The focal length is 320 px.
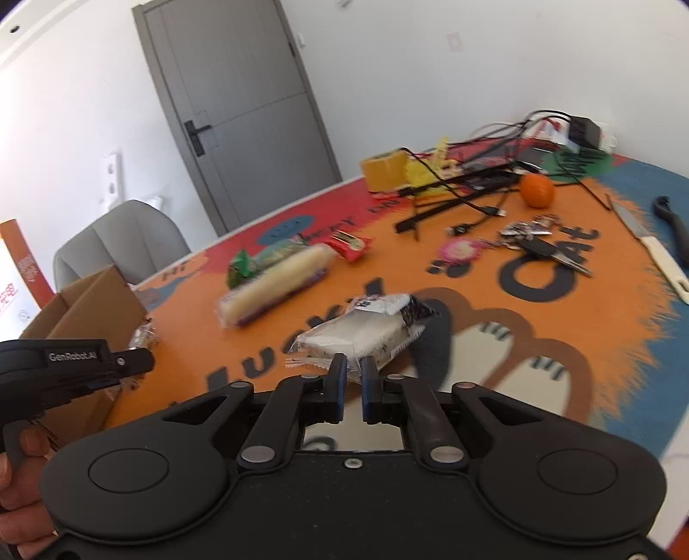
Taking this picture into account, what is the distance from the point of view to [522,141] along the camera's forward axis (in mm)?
540

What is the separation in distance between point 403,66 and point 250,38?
123.2 cm

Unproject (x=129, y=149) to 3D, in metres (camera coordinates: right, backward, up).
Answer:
(-1.320, -1.431, 0.794)

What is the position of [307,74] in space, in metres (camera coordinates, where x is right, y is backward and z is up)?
(-0.278, -1.640, 1.273)

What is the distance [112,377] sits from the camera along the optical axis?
0.145m

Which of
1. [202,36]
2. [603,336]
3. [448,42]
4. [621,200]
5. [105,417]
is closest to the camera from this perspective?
[603,336]

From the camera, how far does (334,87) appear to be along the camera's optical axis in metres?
1.426

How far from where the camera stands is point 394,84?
3.201 ft

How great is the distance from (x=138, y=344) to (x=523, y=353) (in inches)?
10.67

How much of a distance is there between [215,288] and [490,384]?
0.340 m

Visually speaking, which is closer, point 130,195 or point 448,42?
point 448,42

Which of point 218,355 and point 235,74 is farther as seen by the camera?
point 235,74

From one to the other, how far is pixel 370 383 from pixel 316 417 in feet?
0.070

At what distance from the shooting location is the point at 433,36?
2.193ft

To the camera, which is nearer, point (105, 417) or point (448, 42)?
point (105, 417)

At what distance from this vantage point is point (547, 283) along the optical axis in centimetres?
21.6

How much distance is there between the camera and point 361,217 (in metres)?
0.427

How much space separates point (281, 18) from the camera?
1.436 m

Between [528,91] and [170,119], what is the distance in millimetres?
1805

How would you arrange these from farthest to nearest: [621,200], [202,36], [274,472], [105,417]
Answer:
[202,36]
[621,200]
[105,417]
[274,472]

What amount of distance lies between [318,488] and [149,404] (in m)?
0.267

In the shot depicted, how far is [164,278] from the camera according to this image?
0.499 metres

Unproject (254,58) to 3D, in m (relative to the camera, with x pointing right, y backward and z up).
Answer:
(-0.590, -1.507, 1.350)
